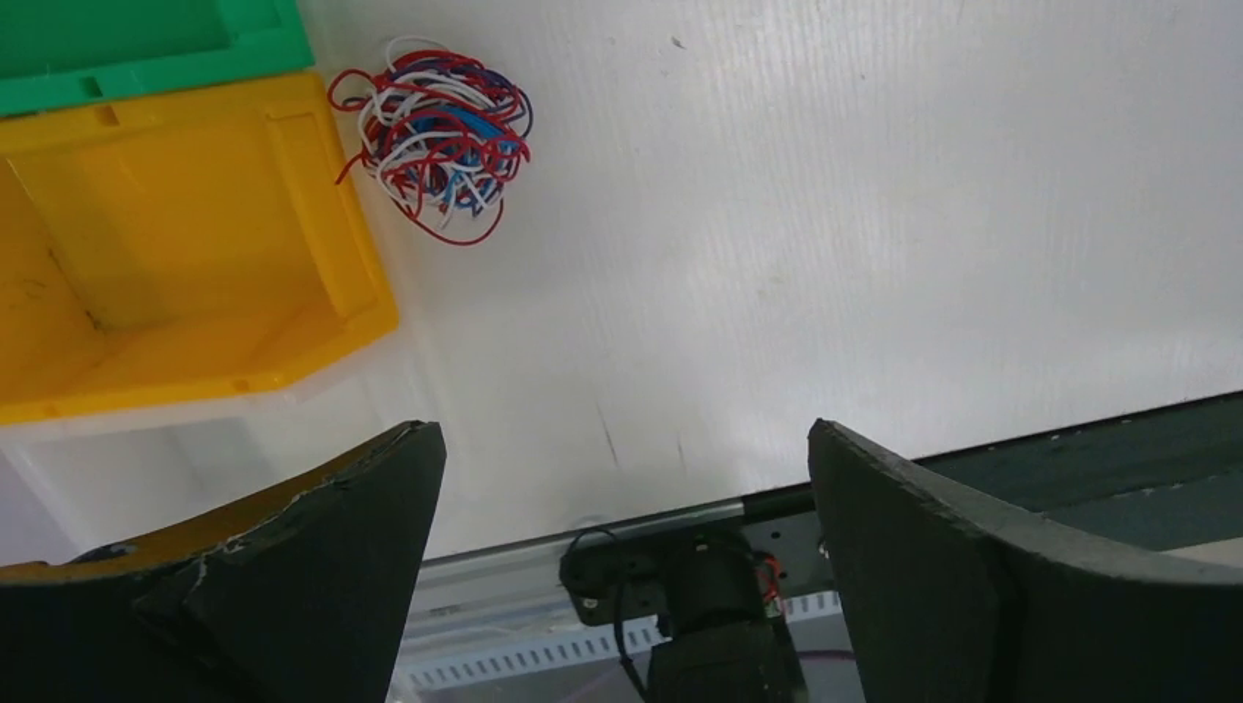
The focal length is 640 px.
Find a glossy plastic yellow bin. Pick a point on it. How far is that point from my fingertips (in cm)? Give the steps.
Where the fingertips would meet: at (624, 436), depth ≈ 14.9 cm
Glossy plastic yellow bin: at (195, 286), depth ≈ 33.4 cm
Forward = object depth - fingertip depth = 33.4 - 14.9 = 18.5 cm
Right of the fingertips ≈ -22.9 cm
Down from the fingertips ≈ -5.6 cm
Straight-line distance = √(forward² + right² + down²) = √(18.5² + (-22.9)² + (-5.6)²) = 30.0 cm
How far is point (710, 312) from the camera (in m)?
0.35
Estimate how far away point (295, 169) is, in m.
0.27
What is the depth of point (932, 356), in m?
0.37
